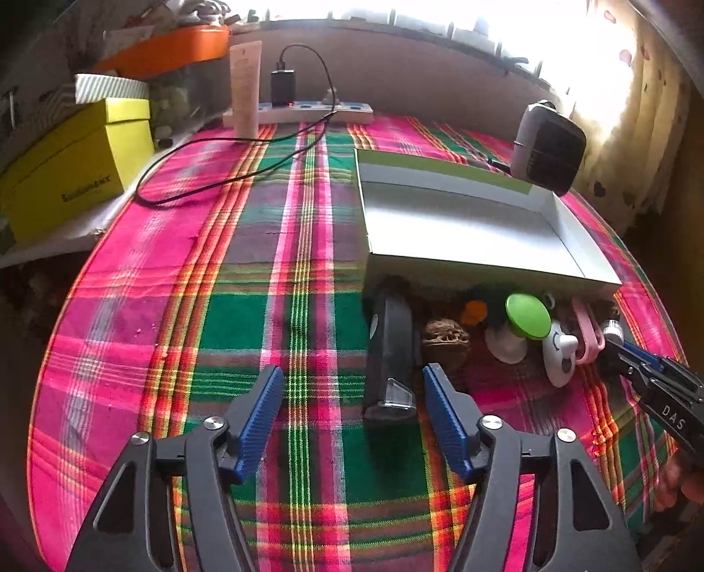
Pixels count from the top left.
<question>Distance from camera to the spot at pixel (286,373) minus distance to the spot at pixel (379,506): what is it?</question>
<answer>3.6 cm.</answer>
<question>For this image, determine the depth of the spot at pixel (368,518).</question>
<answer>8.8 cm.</answer>
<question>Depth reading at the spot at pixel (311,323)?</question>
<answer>14.6 cm.</answer>
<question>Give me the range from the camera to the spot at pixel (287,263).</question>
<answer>17.1 cm.</answer>
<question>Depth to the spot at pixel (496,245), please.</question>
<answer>20.7 cm.</answer>
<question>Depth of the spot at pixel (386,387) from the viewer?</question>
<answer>10.1 cm.</answer>
